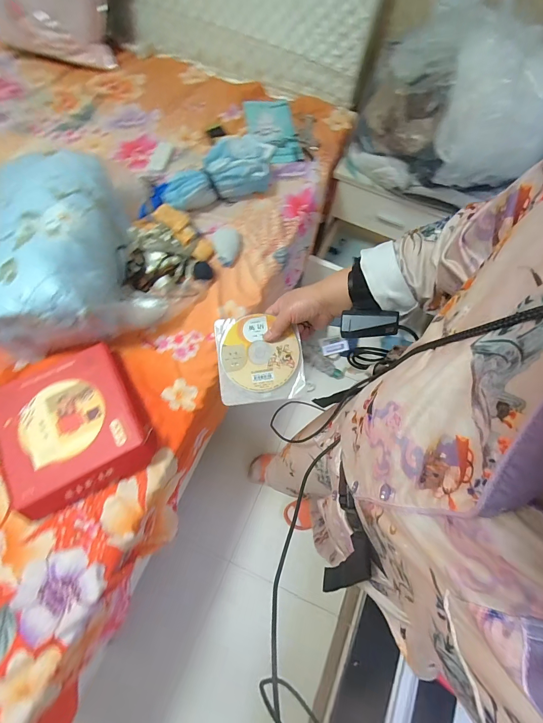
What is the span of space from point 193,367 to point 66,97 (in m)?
1.14

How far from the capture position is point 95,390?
72.5 centimetres

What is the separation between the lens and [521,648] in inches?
5.85

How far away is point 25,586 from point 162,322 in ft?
1.98

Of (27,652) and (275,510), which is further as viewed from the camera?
(275,510)

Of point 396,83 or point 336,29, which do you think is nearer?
point 396,83

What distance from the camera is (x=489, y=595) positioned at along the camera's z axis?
0.561 feet

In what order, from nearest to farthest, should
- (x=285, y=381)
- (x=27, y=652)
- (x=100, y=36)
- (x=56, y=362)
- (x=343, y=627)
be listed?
(x=285, y=381)
(x=27, y=652)
(x=56, y=362)
(x=343, y=627)
(x=100, y=36)

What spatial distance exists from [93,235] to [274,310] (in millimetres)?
530

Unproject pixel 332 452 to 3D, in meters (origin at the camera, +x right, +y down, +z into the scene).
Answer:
(0.084, 0.125, 0.449)

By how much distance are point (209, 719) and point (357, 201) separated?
2012 mm

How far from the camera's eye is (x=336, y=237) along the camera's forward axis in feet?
4.74

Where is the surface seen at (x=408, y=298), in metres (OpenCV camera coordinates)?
(0.163, -0.075, 0.387)

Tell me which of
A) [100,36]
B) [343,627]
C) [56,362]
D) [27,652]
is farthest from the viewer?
[100,36]

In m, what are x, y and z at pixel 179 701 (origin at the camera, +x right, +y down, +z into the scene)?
(-0.344, 1.276, 1.226)

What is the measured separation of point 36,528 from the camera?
658 millimetres

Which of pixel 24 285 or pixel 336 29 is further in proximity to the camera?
pixel 336 29

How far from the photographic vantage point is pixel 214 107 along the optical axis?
1.17 m

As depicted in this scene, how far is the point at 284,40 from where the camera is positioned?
114.5 cm

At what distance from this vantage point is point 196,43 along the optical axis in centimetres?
120.3

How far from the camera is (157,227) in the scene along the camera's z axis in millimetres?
894

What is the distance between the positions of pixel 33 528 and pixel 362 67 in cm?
166.5

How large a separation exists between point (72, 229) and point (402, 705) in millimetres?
1400
